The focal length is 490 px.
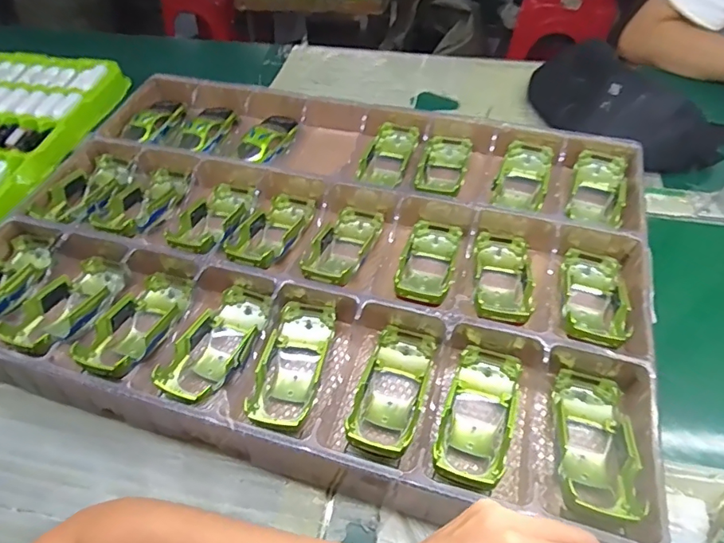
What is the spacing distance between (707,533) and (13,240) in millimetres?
683

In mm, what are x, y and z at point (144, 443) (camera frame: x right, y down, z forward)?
(-184, 145, 394)

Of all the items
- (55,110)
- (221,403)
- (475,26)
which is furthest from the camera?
(475,26)

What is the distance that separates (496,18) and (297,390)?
218.9cm

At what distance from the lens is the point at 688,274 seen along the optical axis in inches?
26.02

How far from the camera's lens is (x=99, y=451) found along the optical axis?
390 millimetres

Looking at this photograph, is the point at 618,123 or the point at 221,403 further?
the point at 618,123

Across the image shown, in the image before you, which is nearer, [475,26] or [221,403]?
[221,403]

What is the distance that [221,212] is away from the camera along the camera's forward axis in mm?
581

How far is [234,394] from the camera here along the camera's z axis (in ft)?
1.349

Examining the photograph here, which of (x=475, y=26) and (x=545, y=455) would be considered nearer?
(x=545, y=455)

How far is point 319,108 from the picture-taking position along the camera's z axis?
0.648m

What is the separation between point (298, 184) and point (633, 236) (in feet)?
1.171

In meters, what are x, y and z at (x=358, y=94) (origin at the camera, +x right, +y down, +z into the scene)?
(-0.008, -0.273, 0.779)

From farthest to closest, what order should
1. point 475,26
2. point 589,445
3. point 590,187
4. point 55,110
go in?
1. point 475,26
2. point 55,110
3. point 590,187
4. point 589,445

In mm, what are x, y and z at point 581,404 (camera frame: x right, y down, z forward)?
(185, 114, 415)

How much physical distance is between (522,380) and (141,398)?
0.323 m

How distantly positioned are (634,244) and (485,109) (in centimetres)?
33.2

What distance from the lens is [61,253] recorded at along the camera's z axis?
0.502m

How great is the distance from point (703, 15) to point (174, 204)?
791mm

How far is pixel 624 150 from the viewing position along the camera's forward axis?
586 millimetres

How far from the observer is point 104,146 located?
597 mm

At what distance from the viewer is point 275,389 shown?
16.28 inches
